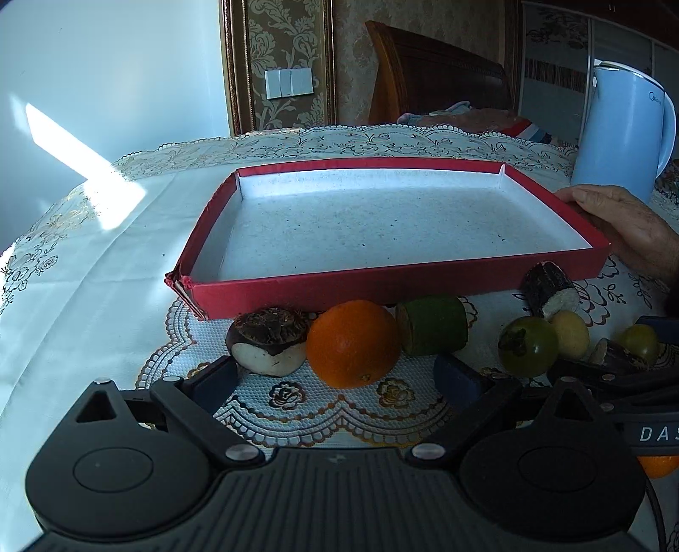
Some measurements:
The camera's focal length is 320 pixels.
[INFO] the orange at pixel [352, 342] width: 4.1 cm
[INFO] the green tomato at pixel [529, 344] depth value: 13.5 cm
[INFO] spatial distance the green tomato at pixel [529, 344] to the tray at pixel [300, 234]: 19.2 cm
